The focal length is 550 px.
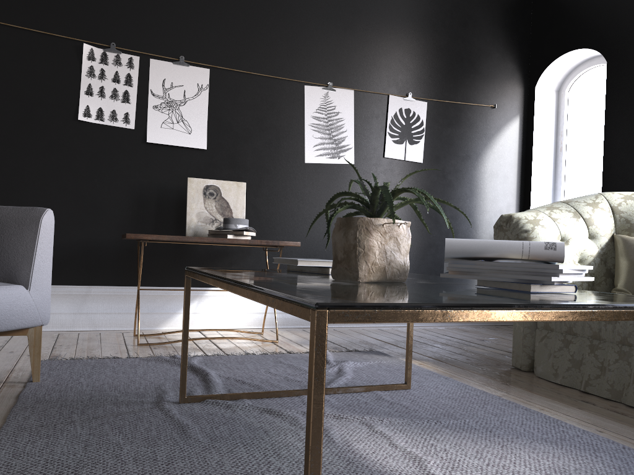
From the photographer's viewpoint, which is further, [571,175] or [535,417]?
[571,175]

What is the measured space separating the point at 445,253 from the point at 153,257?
10.2ft

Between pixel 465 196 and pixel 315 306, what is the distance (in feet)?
15.2

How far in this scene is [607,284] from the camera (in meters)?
3.37

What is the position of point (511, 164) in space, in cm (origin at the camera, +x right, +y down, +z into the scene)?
(195, -85, 550)

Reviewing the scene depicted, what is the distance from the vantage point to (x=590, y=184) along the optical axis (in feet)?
17.2

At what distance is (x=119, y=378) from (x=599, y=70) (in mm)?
5003

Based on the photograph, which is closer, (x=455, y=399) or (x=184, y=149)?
(x=455, y=399)

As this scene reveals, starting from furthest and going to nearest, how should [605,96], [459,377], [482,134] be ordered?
[482,134] → [605,96] → [459,377]

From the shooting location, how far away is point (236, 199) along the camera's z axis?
13.6ft

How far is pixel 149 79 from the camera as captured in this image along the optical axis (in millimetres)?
4189

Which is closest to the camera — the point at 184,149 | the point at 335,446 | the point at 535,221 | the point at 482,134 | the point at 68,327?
the point at 335,446

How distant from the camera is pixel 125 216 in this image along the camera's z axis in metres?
4.14

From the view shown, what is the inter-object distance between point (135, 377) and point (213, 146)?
88.7 inches

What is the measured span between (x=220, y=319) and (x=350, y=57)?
8.29 ft

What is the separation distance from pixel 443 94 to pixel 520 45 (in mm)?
1088

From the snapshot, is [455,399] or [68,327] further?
[68,327]

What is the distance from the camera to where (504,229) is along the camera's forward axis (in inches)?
134

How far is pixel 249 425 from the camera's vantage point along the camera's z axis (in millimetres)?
2005

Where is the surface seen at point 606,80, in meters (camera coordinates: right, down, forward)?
(2.49, -1.44, 4.72)

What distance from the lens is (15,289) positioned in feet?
7.71

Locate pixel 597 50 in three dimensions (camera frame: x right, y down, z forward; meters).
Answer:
(2.46, -1.74, 4.82)

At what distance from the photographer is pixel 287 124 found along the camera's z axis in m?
4.61
